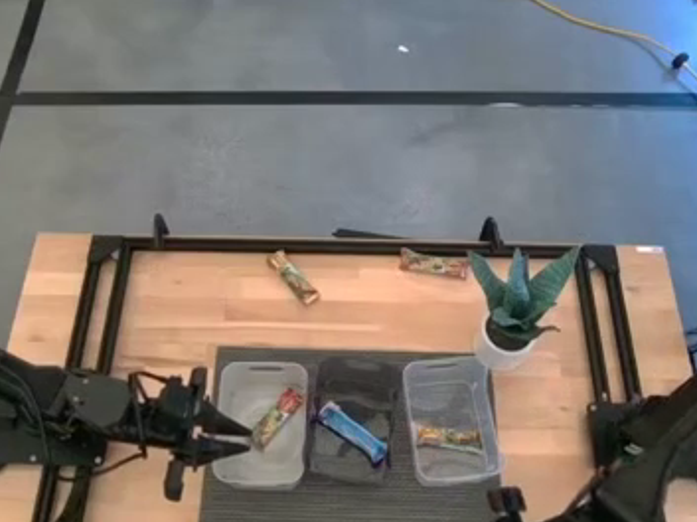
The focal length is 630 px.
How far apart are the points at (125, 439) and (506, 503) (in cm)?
51.2
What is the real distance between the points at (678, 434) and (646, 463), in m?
0.047
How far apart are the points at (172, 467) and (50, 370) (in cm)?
20.5
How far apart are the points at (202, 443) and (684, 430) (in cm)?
56.7
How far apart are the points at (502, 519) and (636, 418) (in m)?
0.249
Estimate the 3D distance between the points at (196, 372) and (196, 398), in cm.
3.6
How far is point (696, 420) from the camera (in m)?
0.677
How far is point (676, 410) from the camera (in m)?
0.857
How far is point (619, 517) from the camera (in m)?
0.705
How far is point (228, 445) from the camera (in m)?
0.832
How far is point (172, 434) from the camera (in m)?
0.803
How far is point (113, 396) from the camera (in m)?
0.743
